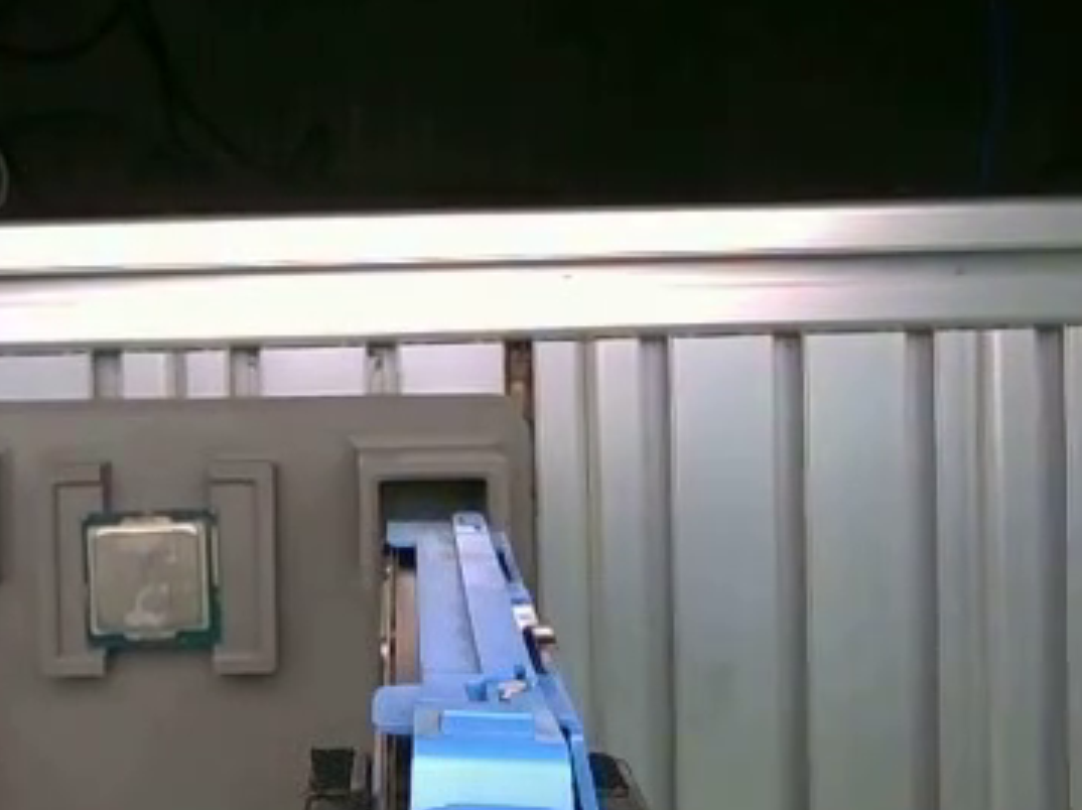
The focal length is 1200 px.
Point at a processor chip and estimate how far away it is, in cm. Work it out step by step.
Location: (149, 581)
Endpoints: (148, 516), (153, 645)
Size in the image = sqrt((153 - 148)**2 + (645 - 516)**2) = 129 px
Real size ~ 3.6 cm
Distance from the camera = focal length * real size / size in the image = 1200 * 3.6 / 129 = 33.5 cm
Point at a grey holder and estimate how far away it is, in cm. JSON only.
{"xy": [155, 775], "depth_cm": 34.2}
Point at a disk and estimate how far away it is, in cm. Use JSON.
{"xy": [472, 612], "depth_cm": 18.8}
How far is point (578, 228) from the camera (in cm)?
34.9
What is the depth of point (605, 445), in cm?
35.2
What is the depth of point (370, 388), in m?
0.349
